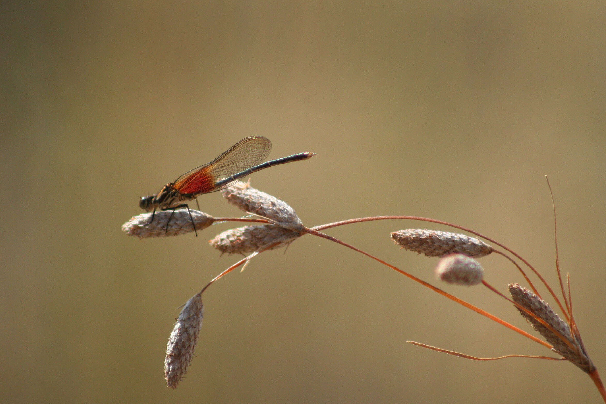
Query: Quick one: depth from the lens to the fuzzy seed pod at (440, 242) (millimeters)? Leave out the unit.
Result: 123
